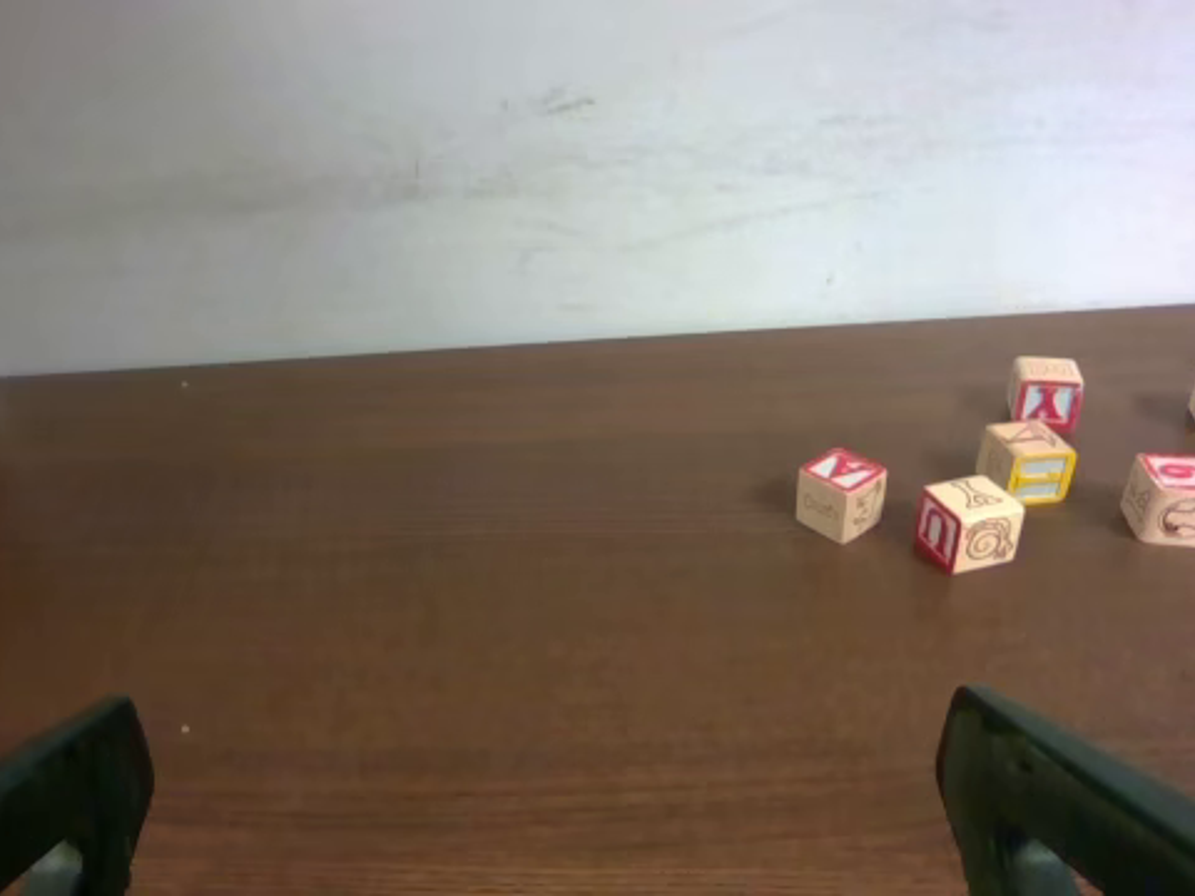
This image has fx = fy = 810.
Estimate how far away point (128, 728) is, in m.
0.090
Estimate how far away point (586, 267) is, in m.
0.603
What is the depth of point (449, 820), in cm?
27.7
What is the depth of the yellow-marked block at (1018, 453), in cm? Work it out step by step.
Real size: about 4.6 cm
Edge pixels: (986, 432), (1069, 487)
Size in pixels = sqrt((1069 - 986)^2 + (487 - 432)^2) = 100 px
Depth = focal length * real size / size in pixels = 810 * 4.6 / 100 = 37.3 cm
